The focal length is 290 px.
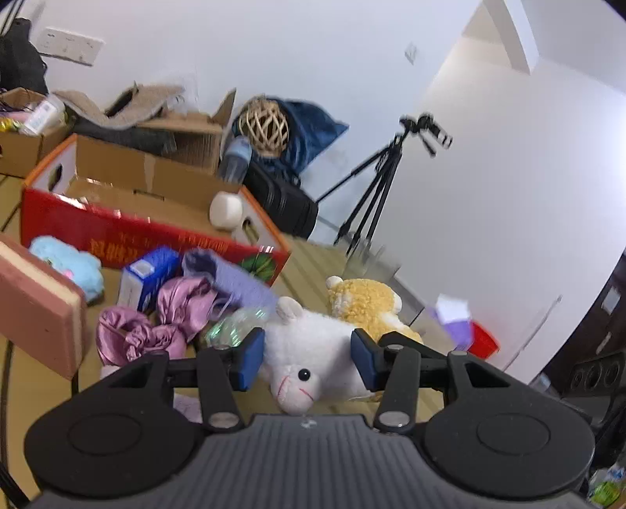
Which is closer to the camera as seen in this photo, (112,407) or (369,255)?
(112,407)

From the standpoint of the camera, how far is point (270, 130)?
0.90 meters

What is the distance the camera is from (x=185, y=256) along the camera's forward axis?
0.26 m

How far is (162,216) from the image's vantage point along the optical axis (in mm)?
412

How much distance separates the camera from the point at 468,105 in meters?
2.01

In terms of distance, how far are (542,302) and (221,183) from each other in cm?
206.1

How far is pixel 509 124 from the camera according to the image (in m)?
1.76

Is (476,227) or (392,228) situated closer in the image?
(476,227)

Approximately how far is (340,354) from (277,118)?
0.91 meters

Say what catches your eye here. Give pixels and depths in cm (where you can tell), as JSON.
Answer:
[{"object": "lilac cloth", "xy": [231, 278], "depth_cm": 25.8}, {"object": "red cardboard box", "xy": [148, 235], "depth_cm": 26.0}, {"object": "light blue plush", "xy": [70, 266], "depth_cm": 18.2}, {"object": "pink foam block", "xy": [39, 309]}, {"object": "black case", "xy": [285, 204]}, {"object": "yellow plush", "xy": [367, 305]}]

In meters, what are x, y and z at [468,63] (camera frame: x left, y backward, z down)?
(-1.520, -2.014, -1.916)

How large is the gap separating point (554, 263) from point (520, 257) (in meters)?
0.27

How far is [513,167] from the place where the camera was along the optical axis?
5.713 ft

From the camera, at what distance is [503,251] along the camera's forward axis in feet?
5.80

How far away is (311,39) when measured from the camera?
0.88 meters

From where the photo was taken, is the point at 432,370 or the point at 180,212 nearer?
the point at 432,370

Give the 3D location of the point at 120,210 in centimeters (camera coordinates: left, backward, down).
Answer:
(27.6, -35.4, -7.6)

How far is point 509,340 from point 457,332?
5.540 feet
